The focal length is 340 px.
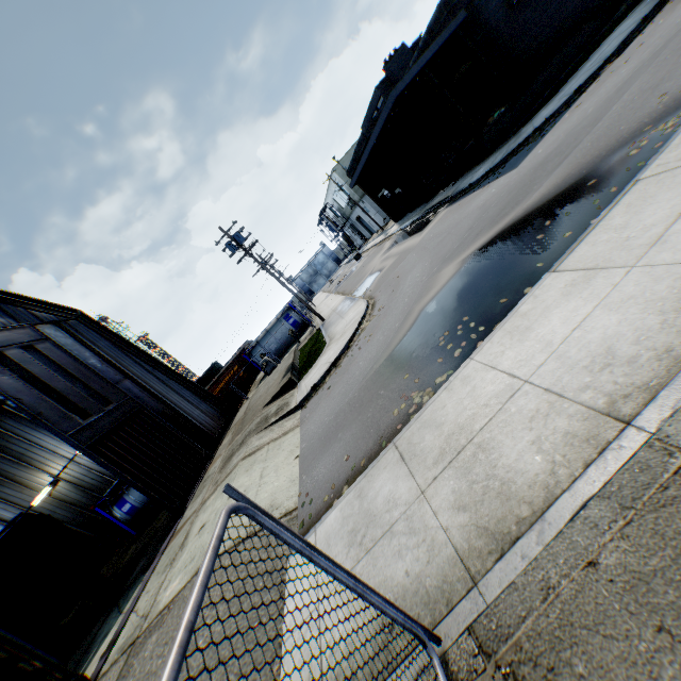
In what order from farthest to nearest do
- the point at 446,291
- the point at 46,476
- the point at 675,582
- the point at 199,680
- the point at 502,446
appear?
1. the point at 46,476
2. the point at 446,291
3. the point at 199,680
4. the point at 502,446
5. the point at 675,582

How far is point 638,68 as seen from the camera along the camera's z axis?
9.51 m

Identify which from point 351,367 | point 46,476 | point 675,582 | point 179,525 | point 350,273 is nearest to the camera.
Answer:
point 675,582

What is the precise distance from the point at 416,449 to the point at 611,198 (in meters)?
5.49

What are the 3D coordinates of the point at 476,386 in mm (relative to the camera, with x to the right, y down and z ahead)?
(1933, 660, 4852)

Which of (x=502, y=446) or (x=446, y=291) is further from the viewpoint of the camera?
(x=446, y=291)

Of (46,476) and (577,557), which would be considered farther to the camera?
(46,476)

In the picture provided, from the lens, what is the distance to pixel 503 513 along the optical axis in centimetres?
315

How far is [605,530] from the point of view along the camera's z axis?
2439 mm

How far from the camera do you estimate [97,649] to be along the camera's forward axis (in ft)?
30.3

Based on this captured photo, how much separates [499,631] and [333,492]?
13.8ft

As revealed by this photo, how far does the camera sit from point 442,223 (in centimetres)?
1653

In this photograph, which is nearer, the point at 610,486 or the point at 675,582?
the point at 675,582

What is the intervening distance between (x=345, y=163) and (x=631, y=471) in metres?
47.7

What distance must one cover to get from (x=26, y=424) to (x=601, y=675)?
27.7 meters

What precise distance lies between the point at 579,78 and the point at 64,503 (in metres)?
36.2

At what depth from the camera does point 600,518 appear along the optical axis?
252cm

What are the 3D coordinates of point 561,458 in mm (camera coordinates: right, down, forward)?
(2001, 1066, 3086)

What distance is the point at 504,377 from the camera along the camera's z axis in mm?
4496

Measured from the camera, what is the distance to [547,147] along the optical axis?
11.3 m

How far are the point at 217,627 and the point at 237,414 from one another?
60.3 ft

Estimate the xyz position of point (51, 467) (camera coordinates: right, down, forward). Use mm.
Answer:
(-18321, 8064, 21594)

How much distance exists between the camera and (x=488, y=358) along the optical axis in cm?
510
